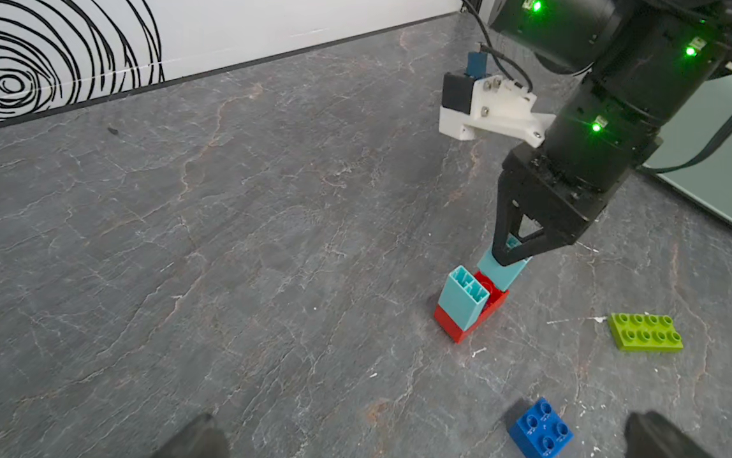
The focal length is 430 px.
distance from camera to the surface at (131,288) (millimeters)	373
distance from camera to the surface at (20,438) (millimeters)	303
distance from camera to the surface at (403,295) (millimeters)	391
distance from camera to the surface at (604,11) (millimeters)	198
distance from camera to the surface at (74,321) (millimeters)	352
